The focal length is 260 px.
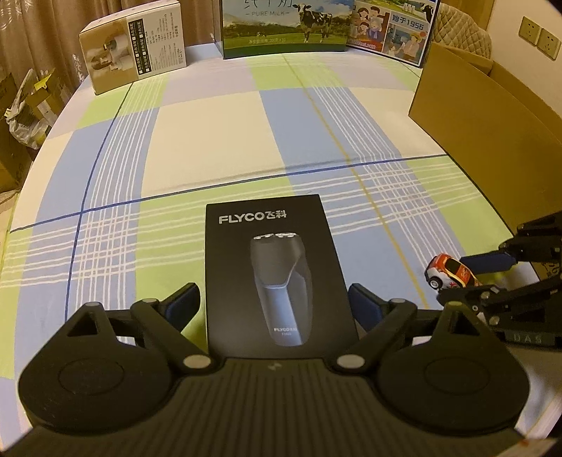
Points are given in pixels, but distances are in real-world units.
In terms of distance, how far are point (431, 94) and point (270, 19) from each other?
0.315 meters

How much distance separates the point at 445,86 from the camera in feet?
0.816

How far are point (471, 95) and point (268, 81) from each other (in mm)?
295

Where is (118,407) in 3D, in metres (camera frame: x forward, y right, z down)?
(0.039, -0.034, 0.039)

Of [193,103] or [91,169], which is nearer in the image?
[91,169]

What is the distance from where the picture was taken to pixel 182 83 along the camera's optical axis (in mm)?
364

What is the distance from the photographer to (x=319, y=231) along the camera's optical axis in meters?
0.152

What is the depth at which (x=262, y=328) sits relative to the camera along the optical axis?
0.396 feet

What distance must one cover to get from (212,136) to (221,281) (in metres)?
0.204

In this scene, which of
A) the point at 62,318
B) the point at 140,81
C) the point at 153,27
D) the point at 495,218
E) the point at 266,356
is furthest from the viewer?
the point at 140,81

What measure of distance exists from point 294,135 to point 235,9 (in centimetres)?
29.4

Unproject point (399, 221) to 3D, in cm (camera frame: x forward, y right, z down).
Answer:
(22.7, 11.6, -0.2)

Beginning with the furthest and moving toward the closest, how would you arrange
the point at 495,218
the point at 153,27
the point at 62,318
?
the point at 153,27
the point at 495,218
the point at 62,318

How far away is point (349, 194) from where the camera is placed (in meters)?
0.243

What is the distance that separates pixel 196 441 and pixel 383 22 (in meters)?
0.688

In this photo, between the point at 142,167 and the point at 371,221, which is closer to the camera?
the point at 371,221

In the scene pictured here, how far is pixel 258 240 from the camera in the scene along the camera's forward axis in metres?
0.148

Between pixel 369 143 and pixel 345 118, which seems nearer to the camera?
pixel 369 143

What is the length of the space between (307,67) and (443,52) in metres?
0.248

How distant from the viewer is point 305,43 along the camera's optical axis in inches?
17.36

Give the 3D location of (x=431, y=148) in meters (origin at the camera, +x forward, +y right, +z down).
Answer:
(0.298, 0.211, -0.103)

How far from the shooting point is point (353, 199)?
0.784ft

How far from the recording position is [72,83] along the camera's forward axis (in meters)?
0.940
